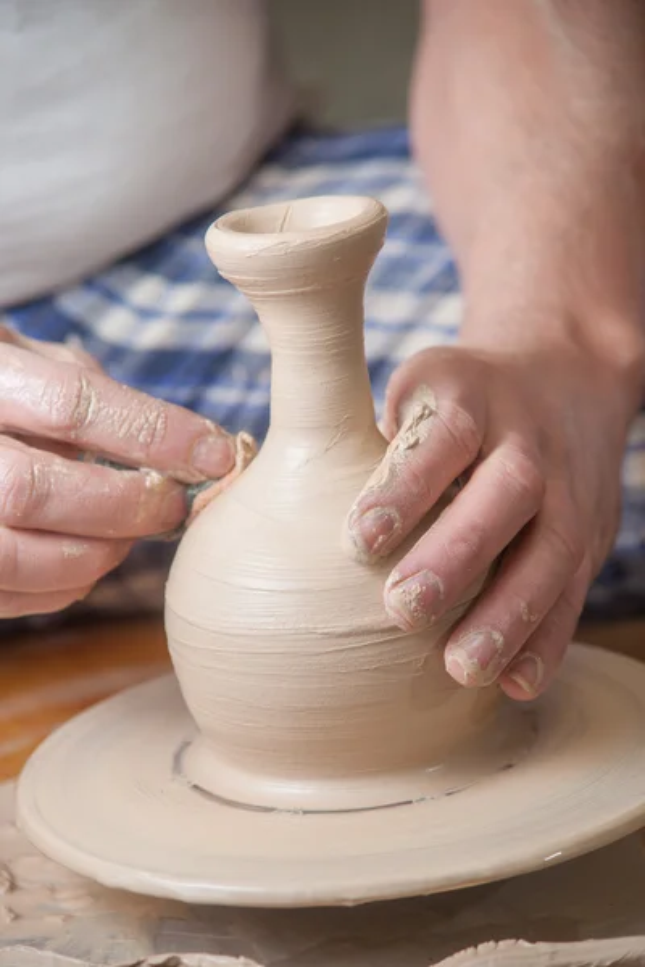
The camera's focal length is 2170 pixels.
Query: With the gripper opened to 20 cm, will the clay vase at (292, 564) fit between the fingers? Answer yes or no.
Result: yes
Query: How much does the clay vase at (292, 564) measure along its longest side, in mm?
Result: 181 mm
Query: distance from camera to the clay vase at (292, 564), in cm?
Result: 64 cm
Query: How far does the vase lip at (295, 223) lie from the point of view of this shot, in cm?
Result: 67 cm
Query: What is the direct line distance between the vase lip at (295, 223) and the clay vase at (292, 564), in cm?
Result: 11 cm
